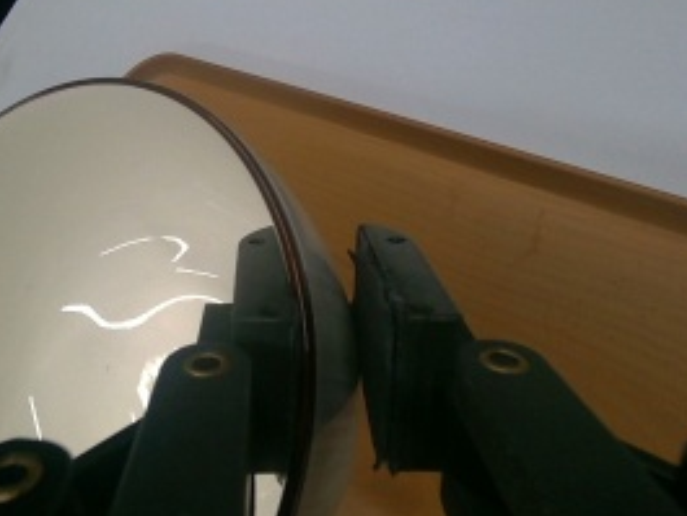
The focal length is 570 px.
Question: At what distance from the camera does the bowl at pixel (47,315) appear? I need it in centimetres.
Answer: I'd say 12.3 centimetres.

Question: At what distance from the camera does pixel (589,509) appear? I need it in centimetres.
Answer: I'd say 5.0 centimetres.

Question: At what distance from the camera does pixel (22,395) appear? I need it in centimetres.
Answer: I'd say 12.3 centimetres.

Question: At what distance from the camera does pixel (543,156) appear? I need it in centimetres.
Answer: I'd say 23.3 centimetres.

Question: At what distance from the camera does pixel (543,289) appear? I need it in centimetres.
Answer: I'd say 21.4 centimetres.

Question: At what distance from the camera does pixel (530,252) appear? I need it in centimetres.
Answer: I'd say 21.9 centimetres.

